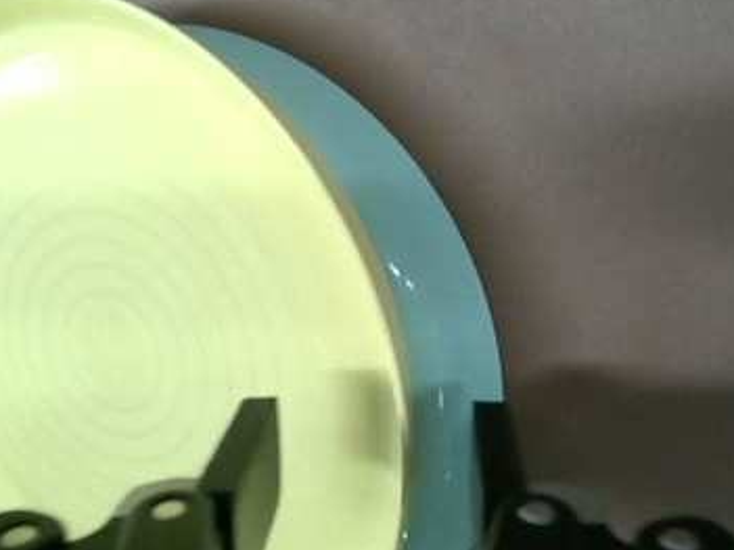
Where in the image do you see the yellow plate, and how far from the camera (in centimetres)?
x=72, y=281, 22.1 cm
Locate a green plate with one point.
x=444, y=281
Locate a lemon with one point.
I don't see a lemon.
